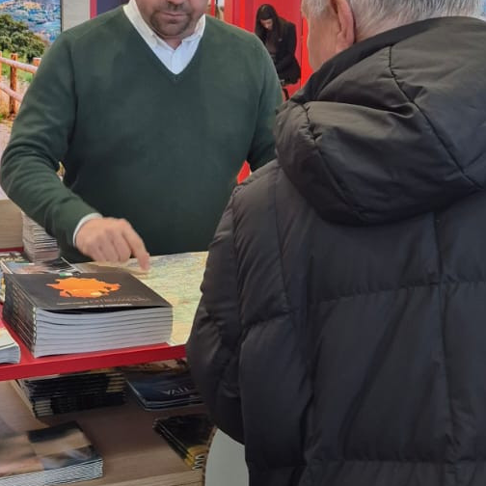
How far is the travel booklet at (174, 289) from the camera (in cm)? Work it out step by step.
Edges: (172, 255), (172, 346)
Real size ≈ 17.9 cm
Size in the image = 346 - 255 = 91 px
Focal length ≈ 1020 px
Distance from the camera = focal length × real size / size in the image = 1020 × 17.9 / 91 = 200.6 cm
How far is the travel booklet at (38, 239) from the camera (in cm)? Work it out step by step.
Edges: (21, 222), (60, 258)
Real size ≈ 17.6 cm
Size in the image = √((60 - 21)² + (258 - 222)²) = 53 px
Distance from the camera = focal length × real size / size in the image = 1020 × 17.6 / 53 = 338.7 cm
